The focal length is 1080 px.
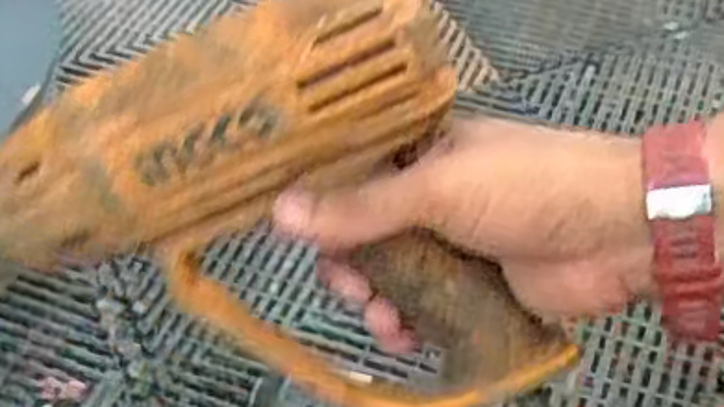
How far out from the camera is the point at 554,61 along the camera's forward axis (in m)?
1.063

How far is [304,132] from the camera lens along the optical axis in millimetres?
392

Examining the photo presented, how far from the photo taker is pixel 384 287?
430 millimetres

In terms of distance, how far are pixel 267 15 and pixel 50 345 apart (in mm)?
521

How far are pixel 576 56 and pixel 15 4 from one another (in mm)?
587

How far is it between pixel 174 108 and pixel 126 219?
0.048 meters

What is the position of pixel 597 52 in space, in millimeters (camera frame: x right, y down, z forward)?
(235, -151, 1072)

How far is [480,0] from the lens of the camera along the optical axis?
1.127 m

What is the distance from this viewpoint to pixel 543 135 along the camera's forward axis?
399 millimetres

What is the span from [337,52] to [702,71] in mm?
741

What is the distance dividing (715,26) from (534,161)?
2.611 ft

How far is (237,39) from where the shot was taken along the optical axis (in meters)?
0.388

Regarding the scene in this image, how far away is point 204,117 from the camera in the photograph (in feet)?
1.276

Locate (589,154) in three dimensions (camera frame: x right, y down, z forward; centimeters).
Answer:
(8.2, -1.8, 38.6)

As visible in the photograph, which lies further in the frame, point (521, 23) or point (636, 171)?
point (521, 23)

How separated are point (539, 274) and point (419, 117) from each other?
0.246 feet

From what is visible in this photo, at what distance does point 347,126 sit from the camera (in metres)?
0.394

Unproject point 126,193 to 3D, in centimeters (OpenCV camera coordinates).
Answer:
(-8.7, -0.4, 40.0)

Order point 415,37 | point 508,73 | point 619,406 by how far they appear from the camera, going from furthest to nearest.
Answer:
point 508,73
point 619,406
point 415,37

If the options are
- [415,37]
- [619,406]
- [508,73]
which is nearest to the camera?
[415,37]

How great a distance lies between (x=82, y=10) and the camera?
1.129 meters

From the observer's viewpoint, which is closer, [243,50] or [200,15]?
[243,50]
